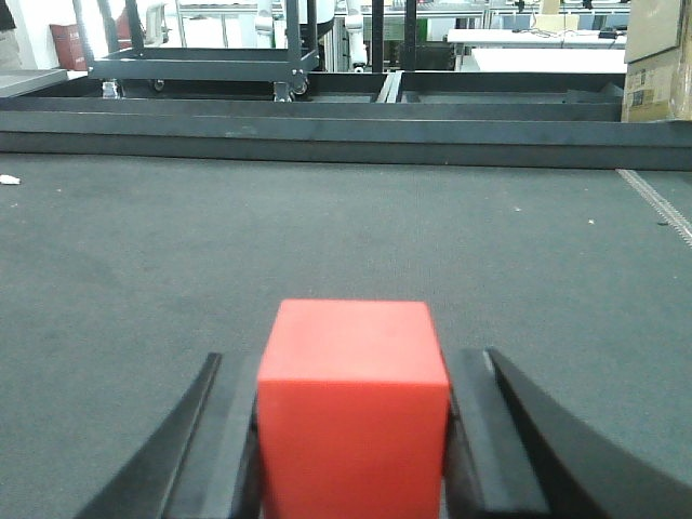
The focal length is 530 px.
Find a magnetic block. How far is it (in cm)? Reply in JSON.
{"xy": [354, 415], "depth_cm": 9.2}
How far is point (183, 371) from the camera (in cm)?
46.0
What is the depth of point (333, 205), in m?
0.77
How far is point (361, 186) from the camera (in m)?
0.83
